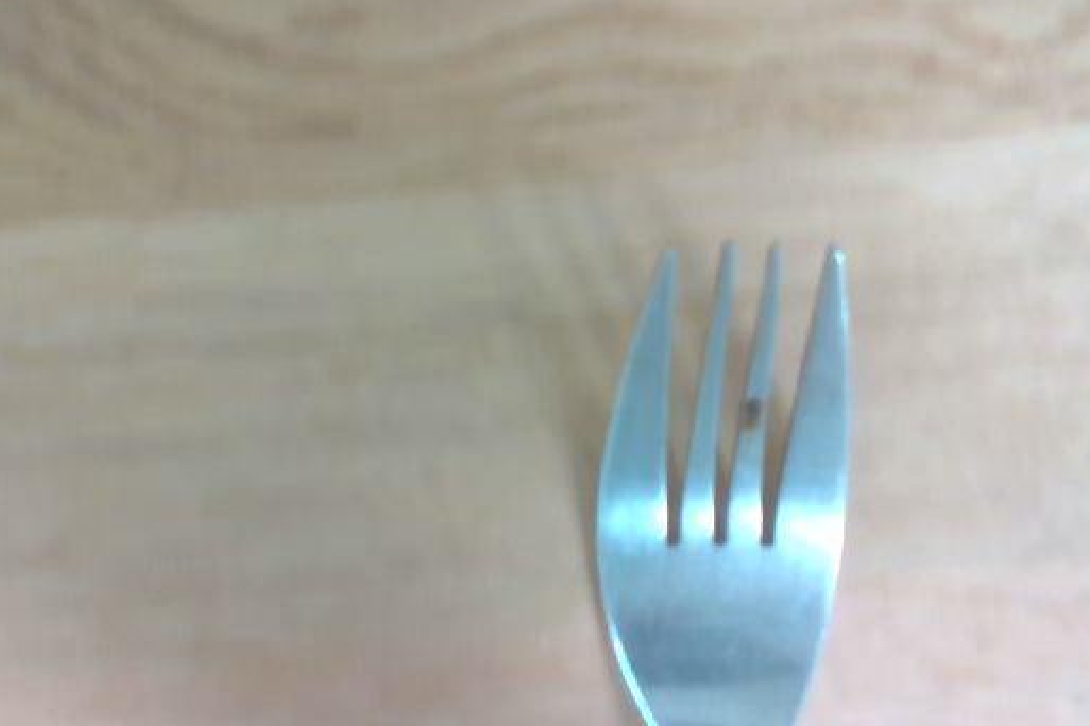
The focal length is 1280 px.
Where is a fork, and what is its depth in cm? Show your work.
Location: (719, 599)
Edge pixels: (600, 559), (836, 575)
Span in the image = sqrt((836 - 600)^2 + (575 - 559)^2) = 237 px
Actual span: about 2.7 cm
Distance from the camera = focal length * actual span / span in the image = 1280 * 2.7 / 237 = 14.6 cm
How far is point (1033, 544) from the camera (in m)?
0.15
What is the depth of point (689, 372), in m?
0.15
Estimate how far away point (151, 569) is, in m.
0.15
